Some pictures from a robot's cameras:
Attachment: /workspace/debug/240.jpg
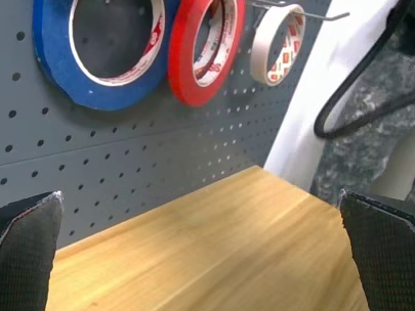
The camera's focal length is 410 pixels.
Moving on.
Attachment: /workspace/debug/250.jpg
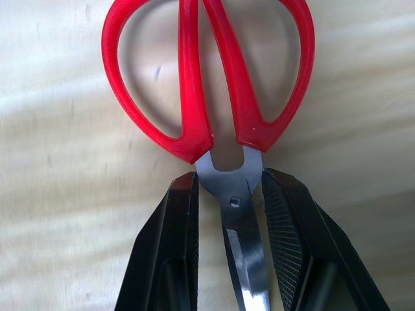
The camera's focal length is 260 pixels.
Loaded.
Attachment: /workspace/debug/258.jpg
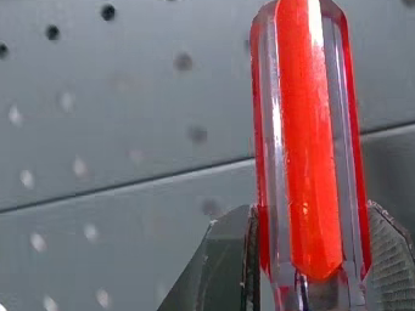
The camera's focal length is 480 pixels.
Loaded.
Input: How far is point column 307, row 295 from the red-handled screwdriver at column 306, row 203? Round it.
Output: 2cm
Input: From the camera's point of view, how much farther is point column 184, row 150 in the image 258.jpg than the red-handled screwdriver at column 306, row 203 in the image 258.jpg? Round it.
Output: 10cm
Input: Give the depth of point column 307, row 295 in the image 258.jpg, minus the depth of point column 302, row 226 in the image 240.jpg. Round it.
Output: -44cm
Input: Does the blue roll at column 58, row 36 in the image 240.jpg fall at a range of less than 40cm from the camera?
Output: yes
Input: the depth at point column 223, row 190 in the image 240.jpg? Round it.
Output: 55cm
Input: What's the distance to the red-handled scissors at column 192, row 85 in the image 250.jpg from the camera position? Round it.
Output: 9cm
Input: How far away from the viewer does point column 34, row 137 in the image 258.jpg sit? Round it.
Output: 23cm
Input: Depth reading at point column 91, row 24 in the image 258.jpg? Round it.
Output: 22cm
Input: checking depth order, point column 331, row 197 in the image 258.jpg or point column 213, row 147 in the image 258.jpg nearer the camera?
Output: point column 331, row 197 in the image 258.jpg
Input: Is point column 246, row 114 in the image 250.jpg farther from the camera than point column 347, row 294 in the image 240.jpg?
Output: no
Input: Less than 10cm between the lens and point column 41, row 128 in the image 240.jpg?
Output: no
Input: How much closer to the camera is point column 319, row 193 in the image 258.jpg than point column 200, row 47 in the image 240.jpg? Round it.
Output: 28cm
